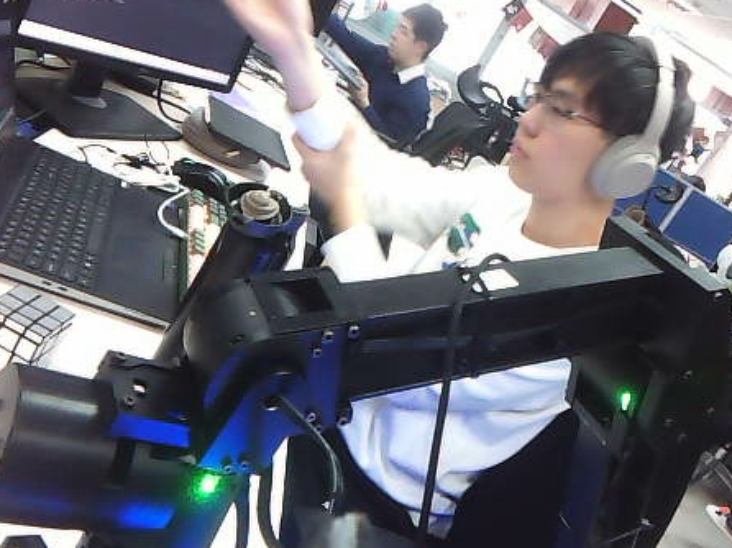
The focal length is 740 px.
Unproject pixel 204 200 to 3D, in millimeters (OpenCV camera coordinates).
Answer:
(-263, -120, 1231)

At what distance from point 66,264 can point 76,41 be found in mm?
496

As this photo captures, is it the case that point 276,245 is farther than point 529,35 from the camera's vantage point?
No

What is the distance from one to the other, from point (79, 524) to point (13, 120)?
914 millimetres

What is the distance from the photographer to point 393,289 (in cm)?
35.7

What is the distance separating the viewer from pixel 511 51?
21.031ft

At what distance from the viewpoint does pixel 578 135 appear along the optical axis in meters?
0.849

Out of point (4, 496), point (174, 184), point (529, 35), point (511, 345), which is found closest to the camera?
point (4, 496)

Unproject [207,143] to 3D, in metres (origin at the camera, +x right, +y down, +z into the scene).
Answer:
(-0.321, -0.266, 1.524)

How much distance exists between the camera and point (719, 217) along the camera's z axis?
4.724 m

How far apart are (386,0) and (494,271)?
6.402 metres

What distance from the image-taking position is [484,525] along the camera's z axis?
957mm

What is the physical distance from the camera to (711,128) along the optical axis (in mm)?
6326

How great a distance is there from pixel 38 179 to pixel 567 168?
679 mm

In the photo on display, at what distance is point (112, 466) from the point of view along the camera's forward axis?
0.314m

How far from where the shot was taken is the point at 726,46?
20.647ft

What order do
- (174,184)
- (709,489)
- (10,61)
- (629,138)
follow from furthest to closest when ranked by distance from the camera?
(709,489)
(174,184)
(10,61)
(629,138)

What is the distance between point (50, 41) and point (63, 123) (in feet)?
0.459

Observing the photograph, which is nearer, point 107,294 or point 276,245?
point 276,245

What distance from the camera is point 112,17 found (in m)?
1.224

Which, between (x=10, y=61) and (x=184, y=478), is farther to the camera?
(x=10, y=61)

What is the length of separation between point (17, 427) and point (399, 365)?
0.514 ft

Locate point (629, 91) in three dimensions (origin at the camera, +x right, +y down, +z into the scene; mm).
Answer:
(296, -206, 812)
